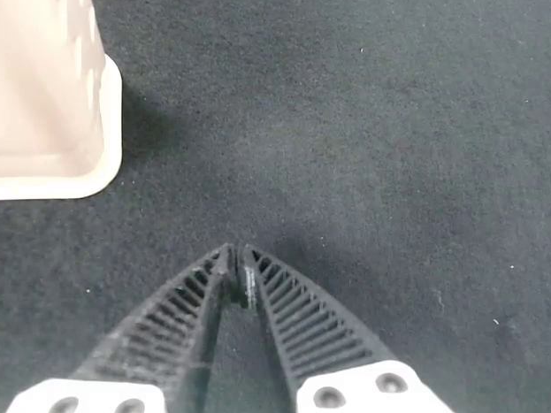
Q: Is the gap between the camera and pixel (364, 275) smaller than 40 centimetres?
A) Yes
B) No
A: A)
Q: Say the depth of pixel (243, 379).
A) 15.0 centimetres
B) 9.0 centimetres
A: A)
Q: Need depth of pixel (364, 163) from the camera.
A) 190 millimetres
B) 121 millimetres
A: A)
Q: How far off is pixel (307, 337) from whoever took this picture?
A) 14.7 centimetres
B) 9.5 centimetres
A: B)
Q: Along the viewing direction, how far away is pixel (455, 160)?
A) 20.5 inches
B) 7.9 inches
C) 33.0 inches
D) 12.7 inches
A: B)
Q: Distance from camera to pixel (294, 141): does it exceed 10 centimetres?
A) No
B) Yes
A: B)
